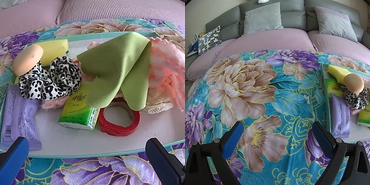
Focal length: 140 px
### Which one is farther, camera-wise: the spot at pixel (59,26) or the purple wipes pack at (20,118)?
the spot at pixel (59,26)

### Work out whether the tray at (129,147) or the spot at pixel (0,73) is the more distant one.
the spot at pixel (0,73)

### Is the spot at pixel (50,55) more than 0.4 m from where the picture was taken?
nope

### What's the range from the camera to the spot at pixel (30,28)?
0.43 m

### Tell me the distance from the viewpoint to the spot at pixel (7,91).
0.19 m

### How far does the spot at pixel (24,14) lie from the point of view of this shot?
0.49 m

